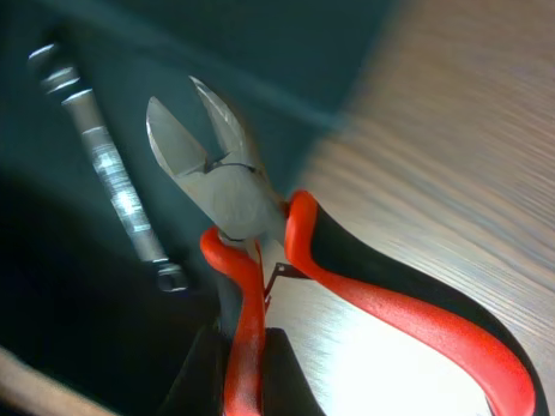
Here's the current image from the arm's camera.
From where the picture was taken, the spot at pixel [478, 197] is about 8.6 in away.
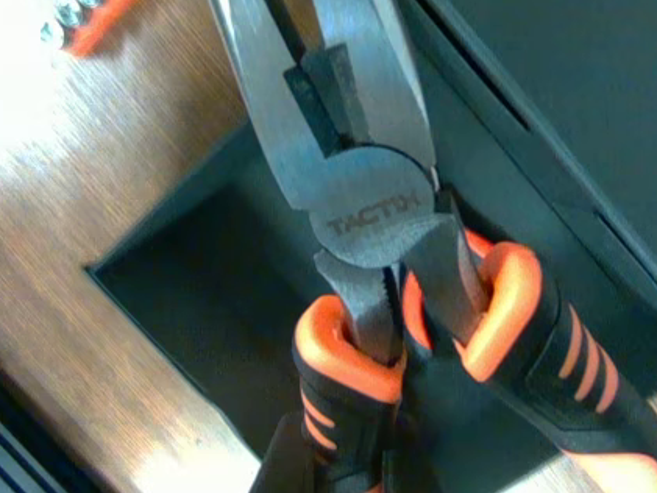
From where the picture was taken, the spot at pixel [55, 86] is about 11.8 in away.
